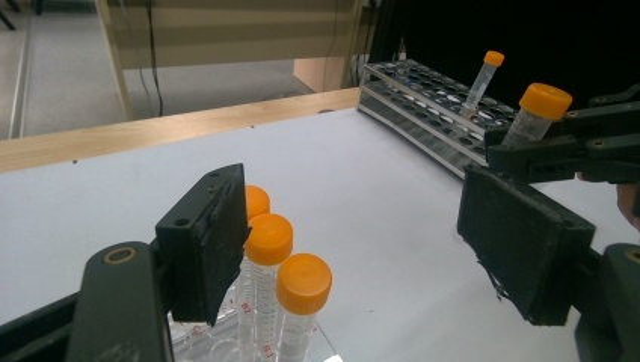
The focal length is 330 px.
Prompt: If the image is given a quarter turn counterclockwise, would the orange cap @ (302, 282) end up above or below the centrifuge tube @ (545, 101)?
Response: below

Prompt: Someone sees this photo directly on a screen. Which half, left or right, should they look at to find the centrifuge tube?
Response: right

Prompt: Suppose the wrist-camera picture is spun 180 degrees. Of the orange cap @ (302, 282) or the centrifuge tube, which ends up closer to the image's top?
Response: the orange cap

